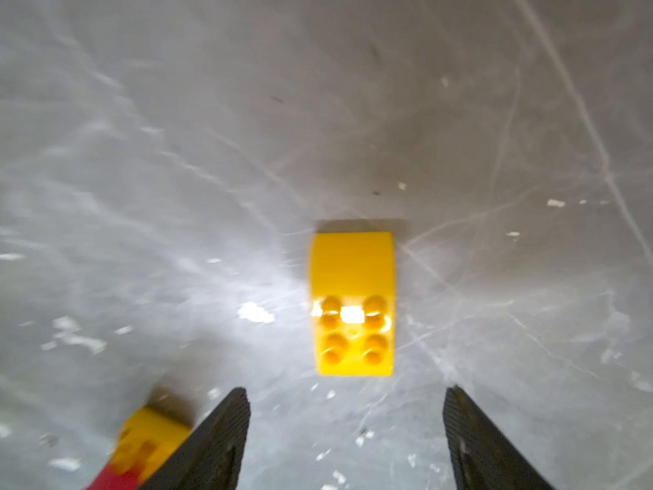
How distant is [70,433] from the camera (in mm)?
183

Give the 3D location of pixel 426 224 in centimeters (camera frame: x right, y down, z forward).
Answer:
(4.0, -0.7, 10.9)

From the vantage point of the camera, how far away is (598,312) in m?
0.114

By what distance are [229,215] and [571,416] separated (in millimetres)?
192

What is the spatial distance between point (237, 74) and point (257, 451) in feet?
0.616

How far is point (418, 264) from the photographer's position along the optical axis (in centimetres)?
11.5

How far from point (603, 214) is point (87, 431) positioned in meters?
0.294

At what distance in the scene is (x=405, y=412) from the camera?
0.479 feet

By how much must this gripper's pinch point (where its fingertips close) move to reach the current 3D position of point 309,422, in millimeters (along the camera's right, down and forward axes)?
(-15, 43, 61)

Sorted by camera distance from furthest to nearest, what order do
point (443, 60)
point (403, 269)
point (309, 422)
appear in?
point (309, 422), point (403, 269), point (443, 60)

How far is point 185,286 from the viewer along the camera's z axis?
0.132 m

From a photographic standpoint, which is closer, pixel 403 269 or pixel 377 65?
pixel 377 65

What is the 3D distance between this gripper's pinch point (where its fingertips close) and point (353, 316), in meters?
0.028

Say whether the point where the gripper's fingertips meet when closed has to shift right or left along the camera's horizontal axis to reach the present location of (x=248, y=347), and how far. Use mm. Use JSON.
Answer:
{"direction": "left", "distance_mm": 45}

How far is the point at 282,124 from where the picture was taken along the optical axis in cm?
10.2

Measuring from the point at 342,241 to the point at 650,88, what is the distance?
112 millimetres

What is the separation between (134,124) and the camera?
10.8 cm

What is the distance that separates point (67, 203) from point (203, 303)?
68 mm

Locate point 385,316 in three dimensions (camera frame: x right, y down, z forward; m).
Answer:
(0.022, 0.025, 0.101)

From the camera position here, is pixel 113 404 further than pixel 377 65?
Yes

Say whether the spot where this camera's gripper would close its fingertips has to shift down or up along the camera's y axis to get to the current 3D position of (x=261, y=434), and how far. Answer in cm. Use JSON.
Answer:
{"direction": "down", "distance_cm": 5.3}

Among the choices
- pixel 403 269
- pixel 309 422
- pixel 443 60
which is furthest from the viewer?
pixel 309 422

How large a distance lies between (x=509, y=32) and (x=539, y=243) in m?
0.071

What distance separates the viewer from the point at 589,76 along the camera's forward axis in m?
0.086

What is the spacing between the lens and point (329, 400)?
148 mm

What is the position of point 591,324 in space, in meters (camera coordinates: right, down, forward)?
(0.118, 0.033, 0.116)
